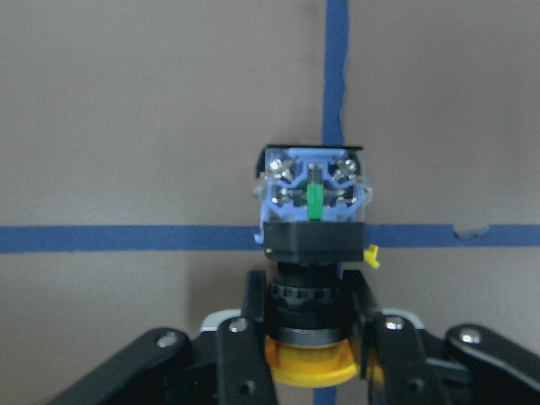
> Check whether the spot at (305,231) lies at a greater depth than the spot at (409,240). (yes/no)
No
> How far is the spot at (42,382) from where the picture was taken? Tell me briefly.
About 14.6 cm.
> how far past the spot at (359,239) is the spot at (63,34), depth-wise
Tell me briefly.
Around 2.3 cm, I think.
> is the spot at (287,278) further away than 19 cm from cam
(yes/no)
No
